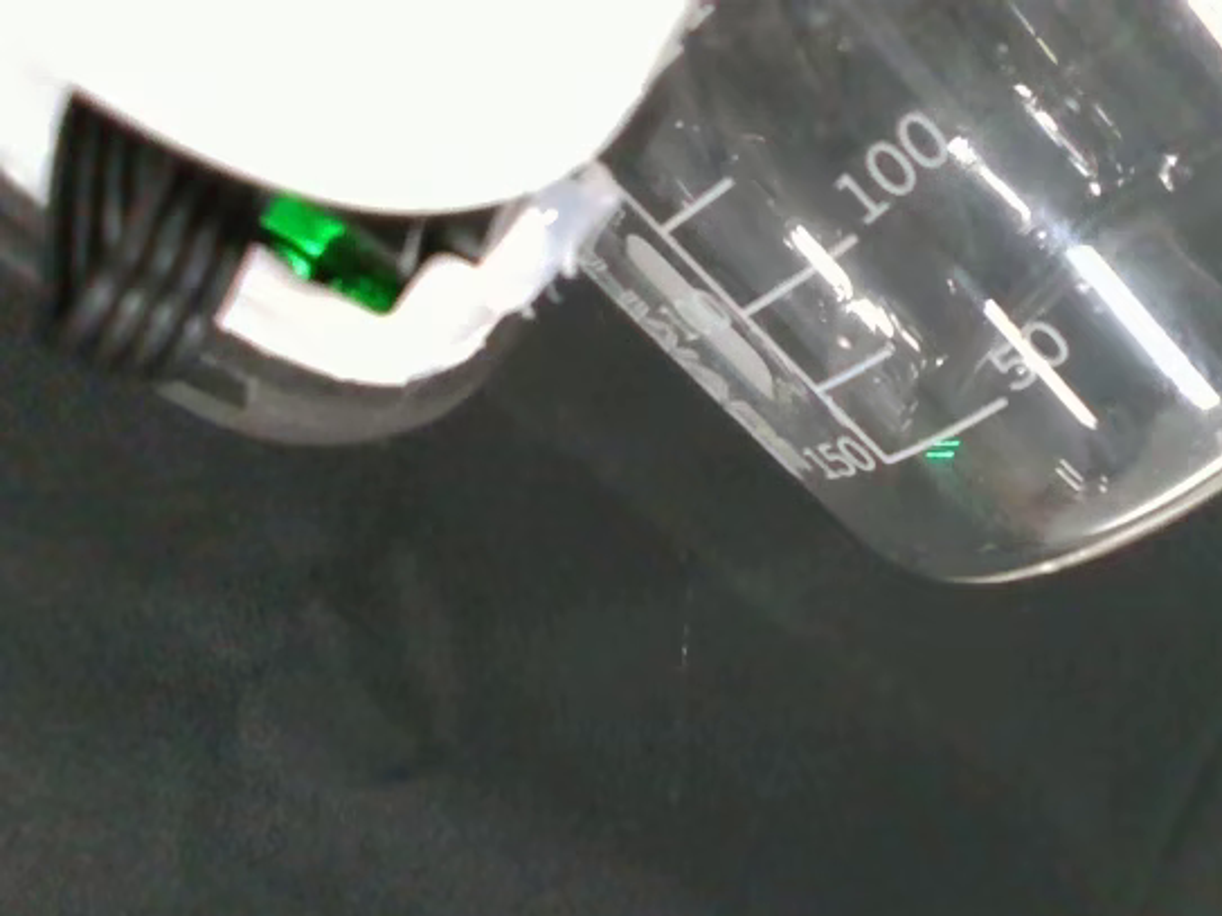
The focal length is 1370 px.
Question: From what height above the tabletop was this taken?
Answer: about 25.1 cm

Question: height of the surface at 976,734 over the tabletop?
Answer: about 0.0 cm

